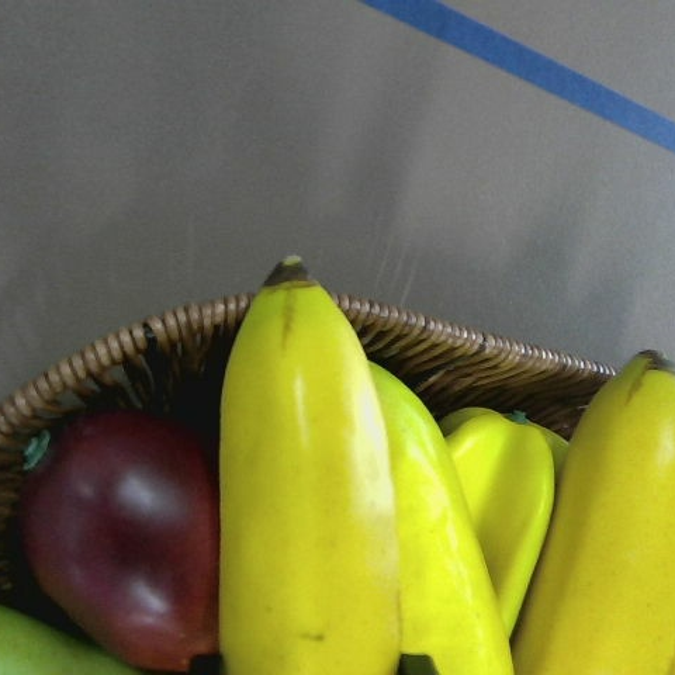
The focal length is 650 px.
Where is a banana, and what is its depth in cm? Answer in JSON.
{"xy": [307, 561], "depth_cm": 13.1}
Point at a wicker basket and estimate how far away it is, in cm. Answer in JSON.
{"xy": [163, 362], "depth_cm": 18.1}
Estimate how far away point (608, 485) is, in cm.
18.5
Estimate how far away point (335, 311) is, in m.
0.15
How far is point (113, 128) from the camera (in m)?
0.19
